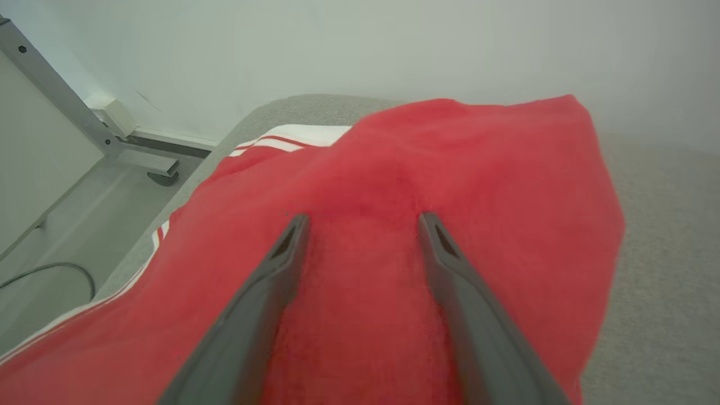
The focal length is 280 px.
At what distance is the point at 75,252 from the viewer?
612 millimetres

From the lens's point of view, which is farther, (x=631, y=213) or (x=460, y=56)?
(x=460, y=56)

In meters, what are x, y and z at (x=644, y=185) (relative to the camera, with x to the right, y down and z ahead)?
(0.227, -0.023, 0.208)

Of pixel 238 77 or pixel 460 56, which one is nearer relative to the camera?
pixel 460 56

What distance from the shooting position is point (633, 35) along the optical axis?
29.2 cm

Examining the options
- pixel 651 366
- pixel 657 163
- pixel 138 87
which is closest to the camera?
pixel 651 366

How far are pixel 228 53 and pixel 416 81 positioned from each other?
0.332 meters

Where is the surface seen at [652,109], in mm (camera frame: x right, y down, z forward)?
(387, -139, 342)

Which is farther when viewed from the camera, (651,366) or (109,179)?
(109,179)

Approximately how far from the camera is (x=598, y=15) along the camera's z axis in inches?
11.43

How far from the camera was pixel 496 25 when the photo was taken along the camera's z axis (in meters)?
0.329

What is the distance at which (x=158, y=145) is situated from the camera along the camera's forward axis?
0.715 metres

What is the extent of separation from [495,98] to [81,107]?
83.7 cm

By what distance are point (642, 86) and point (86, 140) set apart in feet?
3.412

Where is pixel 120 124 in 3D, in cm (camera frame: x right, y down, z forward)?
(-61.8, -22.9, 67.1)

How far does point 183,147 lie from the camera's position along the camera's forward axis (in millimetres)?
709

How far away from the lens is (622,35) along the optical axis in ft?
0.970

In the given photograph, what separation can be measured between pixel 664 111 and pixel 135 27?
33.74 inches

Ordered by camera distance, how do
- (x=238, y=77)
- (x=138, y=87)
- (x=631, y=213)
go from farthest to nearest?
(x=138, y=87) > (x=238, y=77) > (x=631, y=213)

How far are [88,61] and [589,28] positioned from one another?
934 mm

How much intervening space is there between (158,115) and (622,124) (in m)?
0.917

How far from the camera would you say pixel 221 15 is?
419 mm

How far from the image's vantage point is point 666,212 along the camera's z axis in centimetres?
19.0
